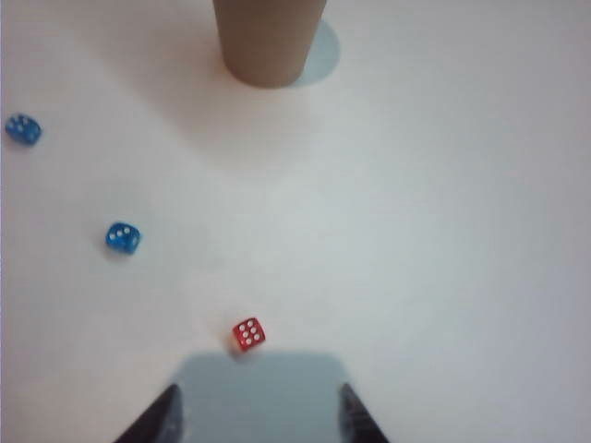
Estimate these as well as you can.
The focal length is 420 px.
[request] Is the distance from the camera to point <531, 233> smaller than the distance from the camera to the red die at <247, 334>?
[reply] No
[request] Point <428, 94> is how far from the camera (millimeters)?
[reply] 280 millimeters
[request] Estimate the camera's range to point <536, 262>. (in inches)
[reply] 9.3 inches
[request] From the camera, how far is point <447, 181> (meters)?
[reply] 0.251 meters
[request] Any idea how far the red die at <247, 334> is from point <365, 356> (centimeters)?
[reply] 5.8 centimeters
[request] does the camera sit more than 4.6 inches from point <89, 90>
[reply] Yes
